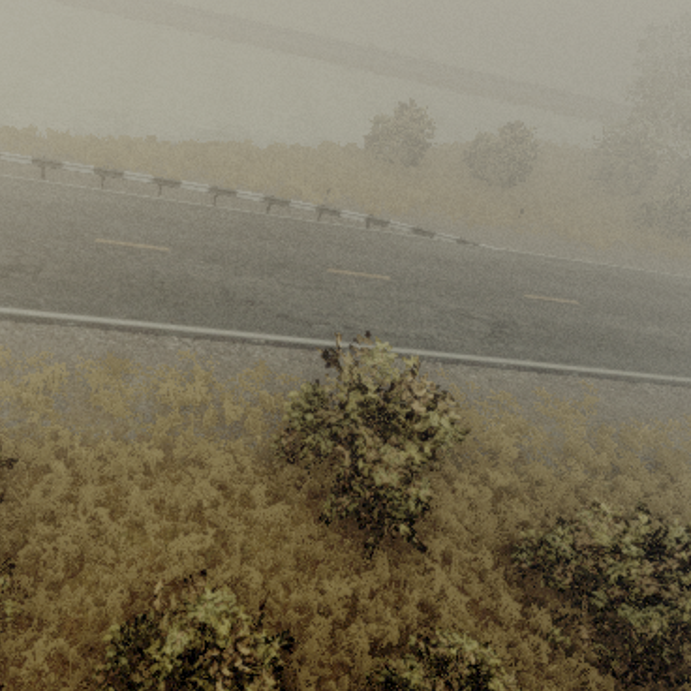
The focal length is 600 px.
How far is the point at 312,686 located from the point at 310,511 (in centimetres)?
358

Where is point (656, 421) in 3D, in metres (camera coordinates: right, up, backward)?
(8.75, -2.05, -19.02)

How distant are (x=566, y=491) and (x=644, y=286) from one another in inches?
559

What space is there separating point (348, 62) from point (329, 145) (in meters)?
21.6

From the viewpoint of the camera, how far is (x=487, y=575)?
12.9 m

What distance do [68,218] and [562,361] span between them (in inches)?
629

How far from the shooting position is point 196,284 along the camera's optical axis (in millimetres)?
16909

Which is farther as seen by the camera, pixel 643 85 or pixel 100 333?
pixel 643 85

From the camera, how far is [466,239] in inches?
1006

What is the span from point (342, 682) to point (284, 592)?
5.59 feet

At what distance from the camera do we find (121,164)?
21.3 meters

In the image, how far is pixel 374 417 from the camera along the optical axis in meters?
11.4

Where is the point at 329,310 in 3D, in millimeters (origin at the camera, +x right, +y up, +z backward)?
(-571, 1102, -17981)

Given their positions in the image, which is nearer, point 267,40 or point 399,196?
point 399,196

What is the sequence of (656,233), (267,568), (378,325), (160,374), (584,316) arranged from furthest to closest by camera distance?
(656,233), (584,316), (378,325), (160,374), (267,568)

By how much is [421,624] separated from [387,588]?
0.81 meters

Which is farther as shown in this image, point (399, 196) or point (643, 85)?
point (643, 85)

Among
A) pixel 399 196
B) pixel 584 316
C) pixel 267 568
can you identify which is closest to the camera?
pixel 267 568

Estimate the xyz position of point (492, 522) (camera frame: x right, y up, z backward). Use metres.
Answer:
(2.93, -3.59, -13.39)
